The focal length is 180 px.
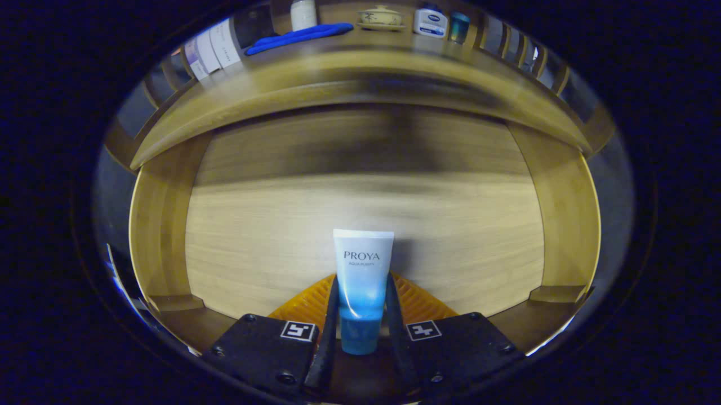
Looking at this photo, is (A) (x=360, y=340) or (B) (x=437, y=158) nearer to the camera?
(A) (x=360, y=340)

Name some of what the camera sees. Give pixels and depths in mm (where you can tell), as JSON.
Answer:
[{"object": "open drawer", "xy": [360, 225], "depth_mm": 156}, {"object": "blue-and-white tube", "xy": [362, 281], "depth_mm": 117}, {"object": "countertop", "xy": [338, 67]}, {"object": "blue cloth", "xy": [298, 35]}, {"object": "white jar", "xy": [431, 22]}, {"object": "lidded bowl", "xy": [381, 17]}]

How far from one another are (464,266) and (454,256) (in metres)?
0.01

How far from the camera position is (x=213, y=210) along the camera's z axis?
0.16 metres

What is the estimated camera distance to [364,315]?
109mm

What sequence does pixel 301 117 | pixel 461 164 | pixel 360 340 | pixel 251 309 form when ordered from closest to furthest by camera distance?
pixel 360 340, pixel 251 309, pixel 461 164, pixel 301 117

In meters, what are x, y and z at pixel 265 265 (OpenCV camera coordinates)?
(-0.095, 0.065, 0.143)

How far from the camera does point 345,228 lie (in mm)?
156

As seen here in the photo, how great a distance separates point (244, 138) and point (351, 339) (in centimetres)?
28.7

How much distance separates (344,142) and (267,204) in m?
0.11

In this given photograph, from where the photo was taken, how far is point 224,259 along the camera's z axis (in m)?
0.14

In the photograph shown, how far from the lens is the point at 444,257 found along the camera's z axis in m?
0.14

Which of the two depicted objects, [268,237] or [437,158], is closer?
[268,237]

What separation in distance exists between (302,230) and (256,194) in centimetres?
7.1

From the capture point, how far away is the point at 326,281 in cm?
12.6

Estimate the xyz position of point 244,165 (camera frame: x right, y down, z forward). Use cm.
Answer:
(-14.5, -5.6, 17.6)

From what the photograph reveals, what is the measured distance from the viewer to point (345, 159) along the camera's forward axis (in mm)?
178

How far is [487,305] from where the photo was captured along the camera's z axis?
123 mm
